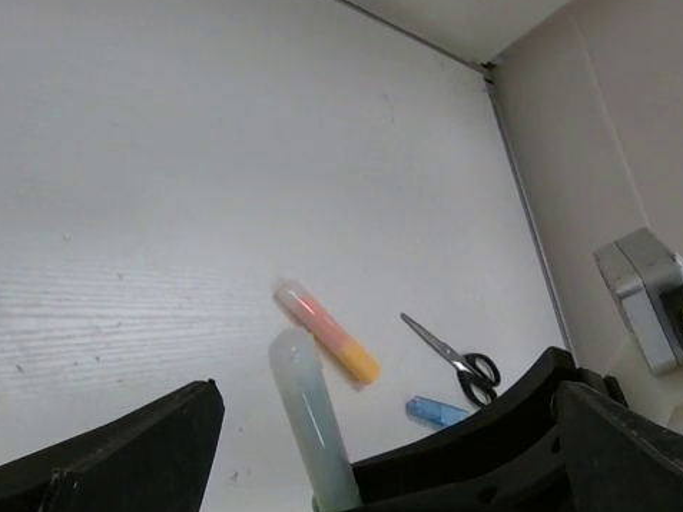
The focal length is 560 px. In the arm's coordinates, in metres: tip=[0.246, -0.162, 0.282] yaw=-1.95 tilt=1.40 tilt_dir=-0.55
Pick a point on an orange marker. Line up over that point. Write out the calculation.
Orange marker: at (292, 295)
Spot straight below the gripper: (76, 505)
Error right in the image: about 0.128 m
Error up in the image: about 0.187 m
Image right, in the arm's axes = (cos(yaw), sin(yaw)) = (cos(-1.95), sin(-1.95)) = (-0.370, -0.929)
Image up, in the arm's axes = (-sin(yaw), cos(yaw)) = (0.929, -0.370)
Move = error right * image right + error up * image up = 0.128 * (-0.370, -0.929) + 0.187 * (0.929, -0.370) = (0.126, -0.188) m
New position = tip + move = (0.246, -0.162) + (0.126, -0.188) = (0.372, -0.350) m
Length of the move = sqrt(0.126^2 + (-0.188)^2) = 0.226 m
Lined up before moving (within 0.02 m)? 0.226 >= 0.02, so no
